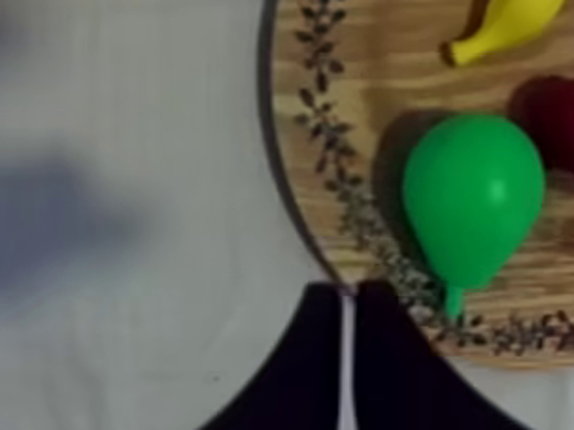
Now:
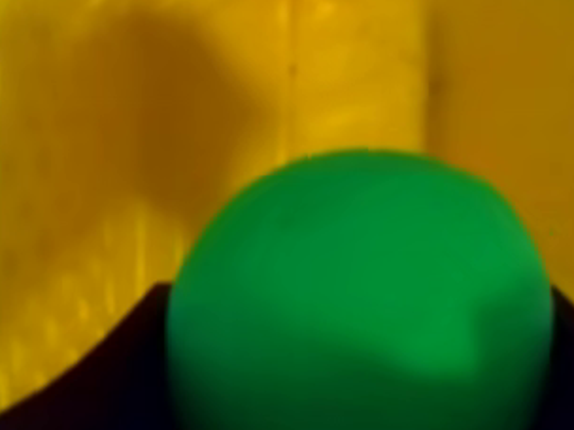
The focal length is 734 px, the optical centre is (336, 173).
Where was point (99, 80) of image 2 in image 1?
out of view
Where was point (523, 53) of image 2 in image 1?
out of view
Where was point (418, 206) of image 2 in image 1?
moved
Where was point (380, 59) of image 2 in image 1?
out of view
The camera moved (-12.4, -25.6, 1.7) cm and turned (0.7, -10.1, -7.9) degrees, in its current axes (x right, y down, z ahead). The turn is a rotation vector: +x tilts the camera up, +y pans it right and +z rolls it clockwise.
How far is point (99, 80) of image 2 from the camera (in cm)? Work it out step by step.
Match in image 1: out of view, so can't triangulate
Depth ~ 25.1 cm
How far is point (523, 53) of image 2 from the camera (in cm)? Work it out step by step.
Match in image 1: out of view, so can't triangulate
Depth ~ 24.6 cm
